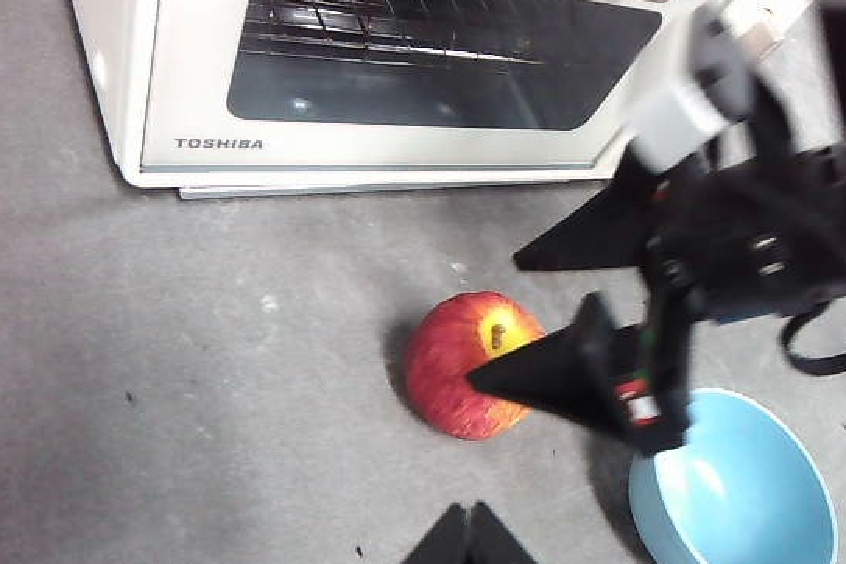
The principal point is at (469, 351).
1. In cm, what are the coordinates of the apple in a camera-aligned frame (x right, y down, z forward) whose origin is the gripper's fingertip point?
(-0.1, -4.1, 22.5)
